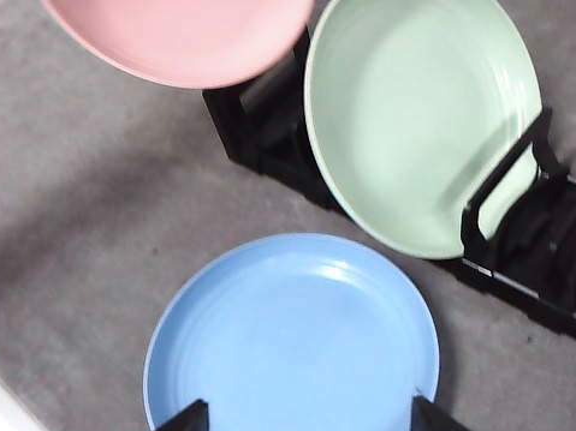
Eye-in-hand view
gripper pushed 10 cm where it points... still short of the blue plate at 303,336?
Yes.
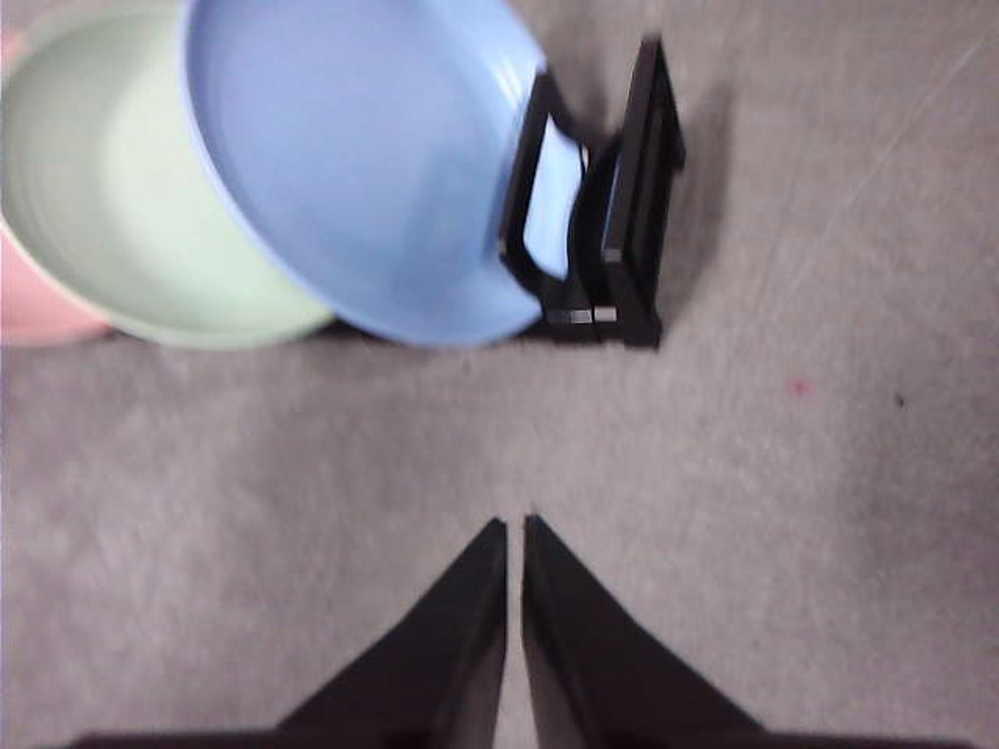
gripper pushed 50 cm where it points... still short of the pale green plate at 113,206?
No.
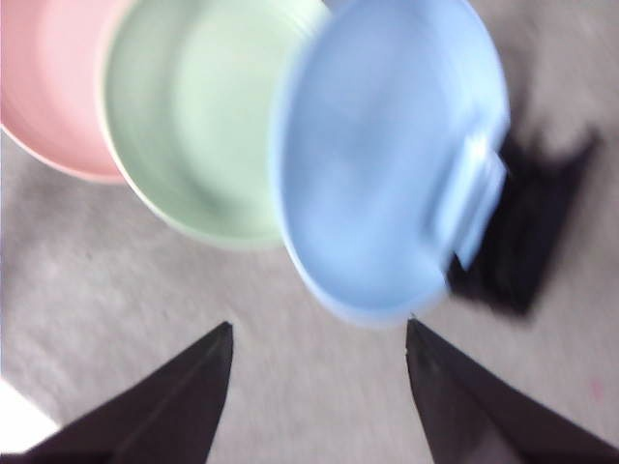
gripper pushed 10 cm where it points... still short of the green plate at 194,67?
Yes.
